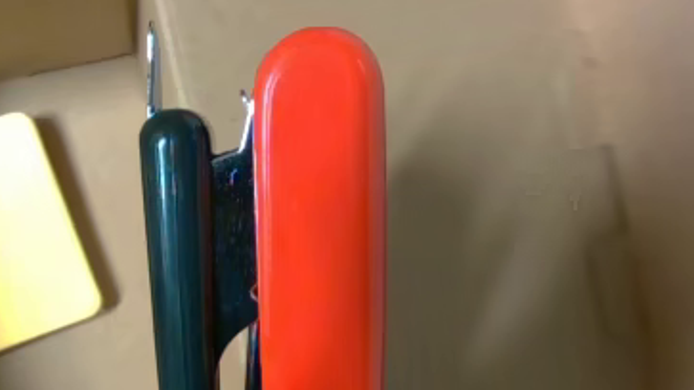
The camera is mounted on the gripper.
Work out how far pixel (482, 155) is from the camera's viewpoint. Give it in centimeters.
18
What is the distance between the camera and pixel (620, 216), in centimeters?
20
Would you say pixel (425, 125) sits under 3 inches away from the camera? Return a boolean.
false
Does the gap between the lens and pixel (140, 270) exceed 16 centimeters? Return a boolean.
true
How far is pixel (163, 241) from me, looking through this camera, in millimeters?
75
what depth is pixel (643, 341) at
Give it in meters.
0.20
